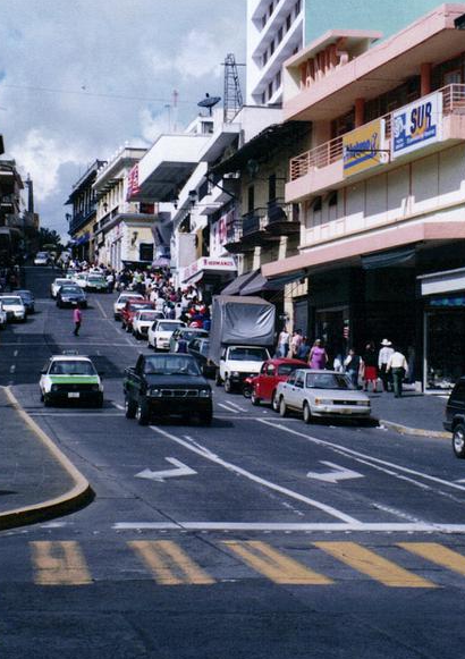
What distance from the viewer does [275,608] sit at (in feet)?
34.3

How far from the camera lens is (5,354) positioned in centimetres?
5527

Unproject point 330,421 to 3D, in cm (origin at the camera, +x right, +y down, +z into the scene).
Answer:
(265, 248, 3246)

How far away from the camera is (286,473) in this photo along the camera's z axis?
21.7 meters

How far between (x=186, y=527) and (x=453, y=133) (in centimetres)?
2296

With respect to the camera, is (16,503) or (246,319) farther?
(246,319)

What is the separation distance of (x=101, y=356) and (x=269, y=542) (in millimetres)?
40569

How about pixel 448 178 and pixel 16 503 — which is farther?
pixel 448 178

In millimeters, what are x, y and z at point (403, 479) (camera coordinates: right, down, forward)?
(3032, 2658, 21344)

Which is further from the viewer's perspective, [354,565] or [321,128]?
[321,128]

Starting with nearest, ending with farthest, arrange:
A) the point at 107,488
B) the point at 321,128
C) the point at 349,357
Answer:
1. the point at 107,488
2. the point at 349,357
3. the point at 321,128

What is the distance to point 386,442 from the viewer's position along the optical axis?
2818 centimetres

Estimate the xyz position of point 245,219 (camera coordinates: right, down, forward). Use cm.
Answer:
(67, -565, 6157)

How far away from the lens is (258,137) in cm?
5648

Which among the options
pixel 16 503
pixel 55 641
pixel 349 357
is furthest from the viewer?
pixel 349 357

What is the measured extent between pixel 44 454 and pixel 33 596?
11936mm

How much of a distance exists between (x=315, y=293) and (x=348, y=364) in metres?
11.4

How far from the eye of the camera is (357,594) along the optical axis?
11.2 meters

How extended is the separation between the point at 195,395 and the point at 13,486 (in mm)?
12330

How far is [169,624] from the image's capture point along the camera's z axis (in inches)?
383

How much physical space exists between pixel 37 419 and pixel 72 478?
13063 millimetres

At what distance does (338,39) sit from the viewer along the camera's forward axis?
49.8 m

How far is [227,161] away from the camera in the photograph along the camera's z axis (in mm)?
62734
